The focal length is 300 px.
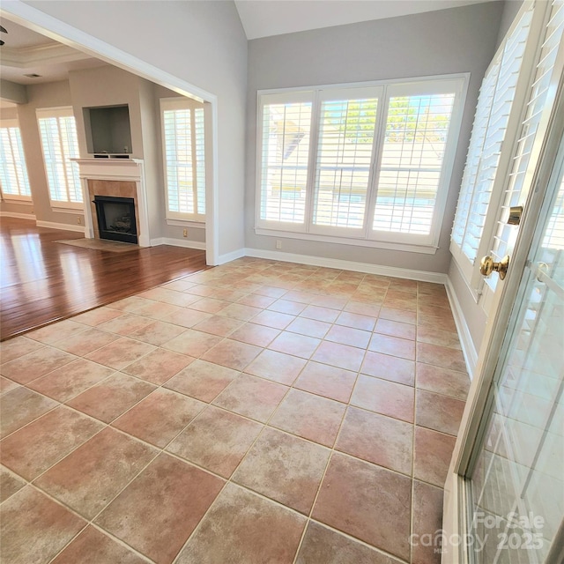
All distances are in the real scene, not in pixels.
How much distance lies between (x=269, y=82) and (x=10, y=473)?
4.82 meters

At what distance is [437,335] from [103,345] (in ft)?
8.74

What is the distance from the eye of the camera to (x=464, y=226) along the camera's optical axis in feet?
9.24

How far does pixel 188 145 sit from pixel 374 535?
17.7 ft

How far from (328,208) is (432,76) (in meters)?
1.91

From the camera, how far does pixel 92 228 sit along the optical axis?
5.88 metres

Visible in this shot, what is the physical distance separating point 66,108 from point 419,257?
7.02 m

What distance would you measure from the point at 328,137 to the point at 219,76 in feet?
5.20

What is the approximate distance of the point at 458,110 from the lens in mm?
3459

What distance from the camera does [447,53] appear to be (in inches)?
134

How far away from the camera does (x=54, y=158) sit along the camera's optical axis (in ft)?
20.4

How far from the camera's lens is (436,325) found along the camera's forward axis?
2758 millimetres

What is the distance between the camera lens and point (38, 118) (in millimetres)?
6168

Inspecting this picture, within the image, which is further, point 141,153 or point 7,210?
point 7,210

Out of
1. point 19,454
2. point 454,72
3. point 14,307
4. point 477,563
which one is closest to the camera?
point 477,563

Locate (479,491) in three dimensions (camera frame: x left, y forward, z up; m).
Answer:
(-0.61, 0.93, -0.65)

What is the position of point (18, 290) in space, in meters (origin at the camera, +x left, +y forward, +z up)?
(2.76, 3.13, -0.09)

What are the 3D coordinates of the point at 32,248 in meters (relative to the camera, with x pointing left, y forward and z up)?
(4.06, 4.87, 0.55)

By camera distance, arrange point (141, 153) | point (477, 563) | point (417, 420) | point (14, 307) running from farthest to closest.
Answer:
point (141, 153) > point (14, 307) > point (417, 420) > point (477, 563)

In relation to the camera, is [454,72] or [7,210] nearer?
[454,72]

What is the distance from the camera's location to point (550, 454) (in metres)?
0.56

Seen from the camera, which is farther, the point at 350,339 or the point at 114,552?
the point at 350,339

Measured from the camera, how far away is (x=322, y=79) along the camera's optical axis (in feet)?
13.0
